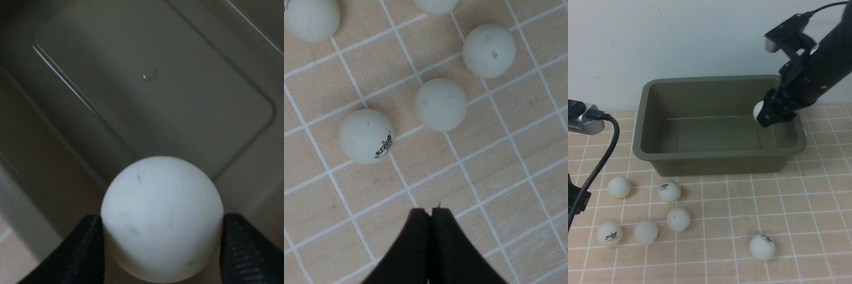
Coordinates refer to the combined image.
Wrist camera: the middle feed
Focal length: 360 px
For the logo ball seen at <366, 136>, is its width over 5 cm? Write 1 for yes and 0 for no.
0
Looking at this photo, what's the depth of the logo ball seen at <366, 136>? No need to be exact. Tell me briefly.
24 cm or so.
